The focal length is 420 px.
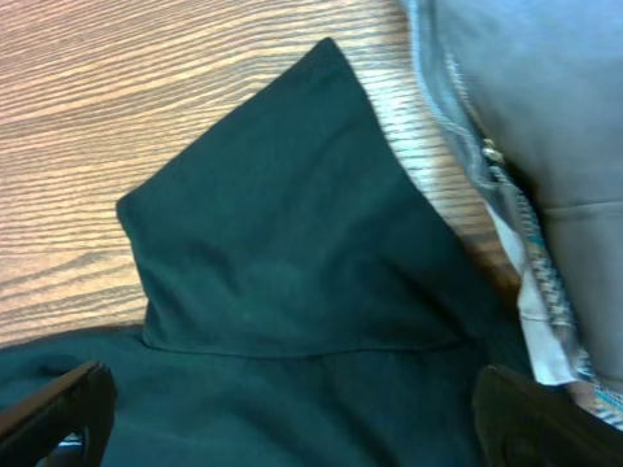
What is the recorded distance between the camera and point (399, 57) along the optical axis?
0.213 metres

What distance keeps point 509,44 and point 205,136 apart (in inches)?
7.00

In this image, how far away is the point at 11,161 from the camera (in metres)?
0.280

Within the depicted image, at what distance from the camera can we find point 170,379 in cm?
25.0

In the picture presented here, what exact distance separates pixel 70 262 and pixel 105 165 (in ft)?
0.228

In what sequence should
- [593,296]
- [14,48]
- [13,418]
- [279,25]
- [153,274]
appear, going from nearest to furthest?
[13,418]
[593,296]
[279,25]
[153,274]
[14,48]

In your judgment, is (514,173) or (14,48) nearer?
(514,173)

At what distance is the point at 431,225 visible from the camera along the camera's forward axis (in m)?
0.210

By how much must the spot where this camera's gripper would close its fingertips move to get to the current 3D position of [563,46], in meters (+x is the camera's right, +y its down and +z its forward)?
(0.060, -0.076, 0.000)

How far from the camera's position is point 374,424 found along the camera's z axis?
22.0 centimetres

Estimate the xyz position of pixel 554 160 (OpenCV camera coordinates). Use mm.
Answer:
(51, -15, 90)

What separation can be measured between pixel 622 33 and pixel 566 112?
22 mm

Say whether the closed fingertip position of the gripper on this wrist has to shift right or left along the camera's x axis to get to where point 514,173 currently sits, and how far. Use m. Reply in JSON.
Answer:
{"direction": "right", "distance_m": 0.055}

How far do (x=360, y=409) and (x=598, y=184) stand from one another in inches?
6.76

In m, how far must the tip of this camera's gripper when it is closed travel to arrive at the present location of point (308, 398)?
0.145

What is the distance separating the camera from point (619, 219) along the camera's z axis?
0.085 m

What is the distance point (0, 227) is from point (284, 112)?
22.1 cm

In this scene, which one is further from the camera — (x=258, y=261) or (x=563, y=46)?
(x=258, y=261)

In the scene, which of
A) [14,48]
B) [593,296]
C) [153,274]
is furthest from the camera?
[14,48]

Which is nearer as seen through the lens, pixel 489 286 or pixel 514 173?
pixel 514 173

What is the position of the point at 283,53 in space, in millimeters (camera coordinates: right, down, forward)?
(-15, -98, 228)

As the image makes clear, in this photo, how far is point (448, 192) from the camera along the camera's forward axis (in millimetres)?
210

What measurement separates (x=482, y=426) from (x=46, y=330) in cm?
28.7

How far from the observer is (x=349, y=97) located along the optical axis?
0.716ft

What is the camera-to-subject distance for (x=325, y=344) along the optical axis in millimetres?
225

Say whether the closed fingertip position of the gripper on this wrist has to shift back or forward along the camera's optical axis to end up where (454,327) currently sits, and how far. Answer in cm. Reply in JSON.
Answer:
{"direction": "forward", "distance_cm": 11.5}

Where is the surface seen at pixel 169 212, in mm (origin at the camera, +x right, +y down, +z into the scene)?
(-85, -13, 248)
